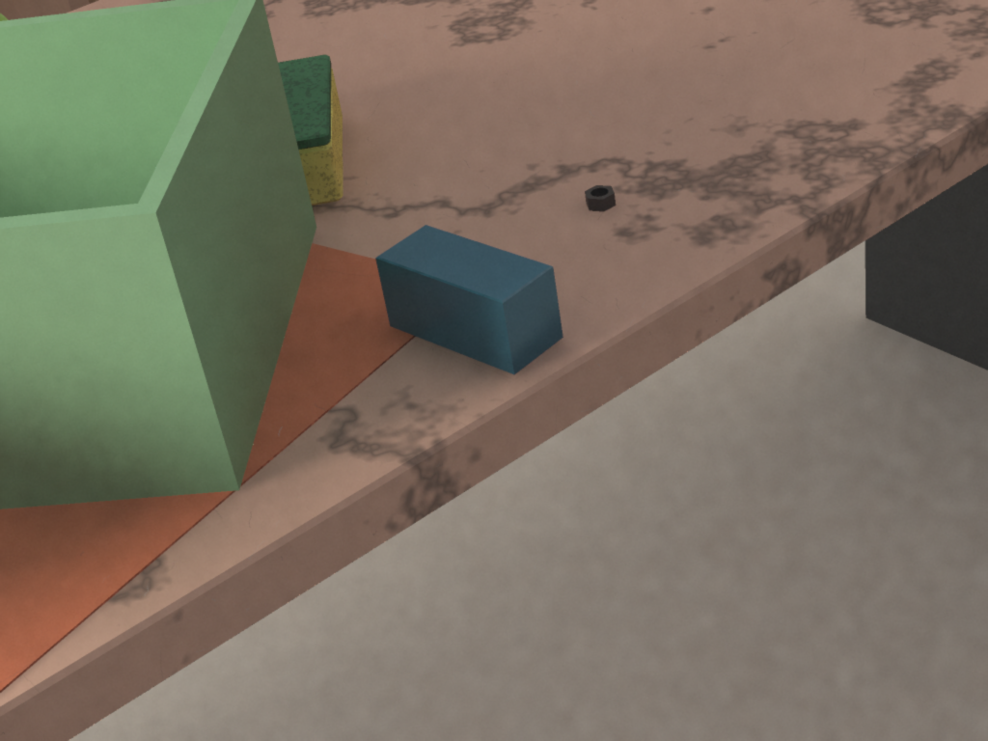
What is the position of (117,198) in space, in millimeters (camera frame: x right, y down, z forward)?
(-179, -82, 741)

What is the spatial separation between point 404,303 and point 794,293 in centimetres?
131.0

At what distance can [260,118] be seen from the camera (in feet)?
2.187

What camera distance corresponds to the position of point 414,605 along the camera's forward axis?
1538mm

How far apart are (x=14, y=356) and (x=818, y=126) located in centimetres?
40.7

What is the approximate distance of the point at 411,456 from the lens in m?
0.594

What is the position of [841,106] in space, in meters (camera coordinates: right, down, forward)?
(0.174, -0.132, 0.781)

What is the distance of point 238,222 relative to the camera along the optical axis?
2.036ft

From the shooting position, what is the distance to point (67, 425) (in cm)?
57.7

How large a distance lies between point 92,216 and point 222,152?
0.298 feet

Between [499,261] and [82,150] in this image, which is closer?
[499,261]

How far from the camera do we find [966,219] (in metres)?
1.641

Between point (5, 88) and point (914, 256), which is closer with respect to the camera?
point (5, 88)

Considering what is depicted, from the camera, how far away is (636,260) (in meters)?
0.688

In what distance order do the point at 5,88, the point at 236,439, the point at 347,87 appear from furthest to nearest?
the point at 347,87 → the point at 5,88 → the point at 236,439

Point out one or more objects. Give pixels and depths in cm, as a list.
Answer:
- block (471, 298): 61.9 cm

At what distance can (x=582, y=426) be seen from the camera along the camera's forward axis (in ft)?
5.703

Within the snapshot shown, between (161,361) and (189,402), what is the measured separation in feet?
0.065
